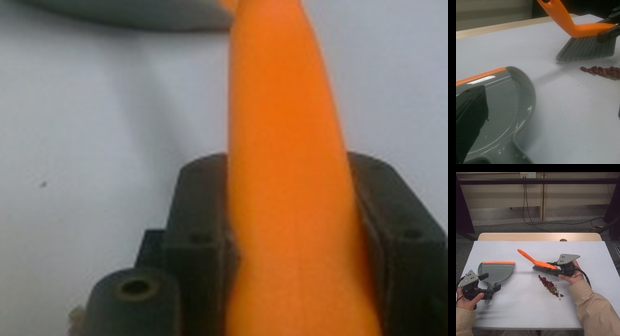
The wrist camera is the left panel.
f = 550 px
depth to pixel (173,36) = 26.6 cm
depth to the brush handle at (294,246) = 8.2 cm
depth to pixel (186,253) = 7.6 cm
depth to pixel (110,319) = 6.5 cm
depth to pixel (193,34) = 26.9 cm
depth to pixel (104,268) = 16.5 cm
